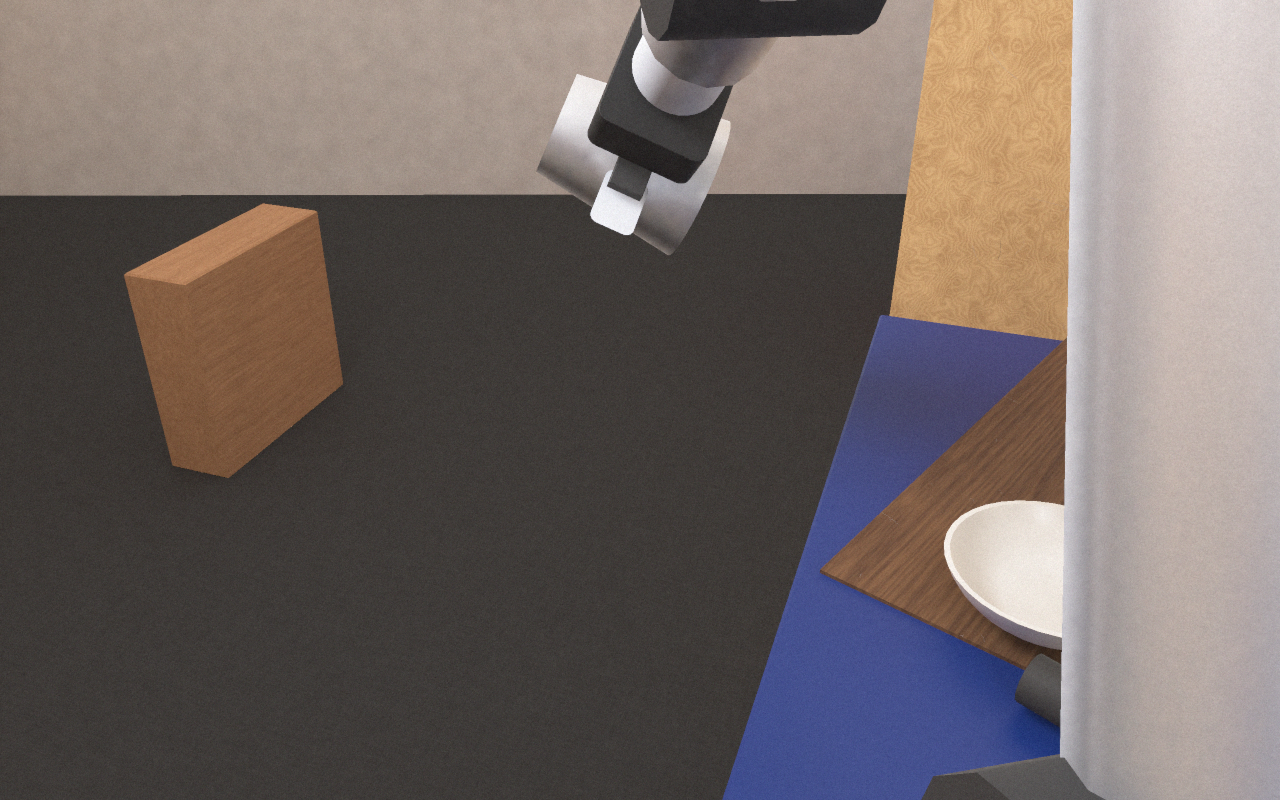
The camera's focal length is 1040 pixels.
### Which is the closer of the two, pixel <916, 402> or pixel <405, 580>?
pixel <916, 402>

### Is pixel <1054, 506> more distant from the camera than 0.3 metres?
yes

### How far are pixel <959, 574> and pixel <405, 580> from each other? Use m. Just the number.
1.568

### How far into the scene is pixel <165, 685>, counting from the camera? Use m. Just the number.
1.720

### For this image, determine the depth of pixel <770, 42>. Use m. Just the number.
0.456

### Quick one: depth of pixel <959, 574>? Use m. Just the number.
0.531

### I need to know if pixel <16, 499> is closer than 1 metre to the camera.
no

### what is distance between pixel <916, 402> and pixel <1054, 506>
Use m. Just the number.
0.173

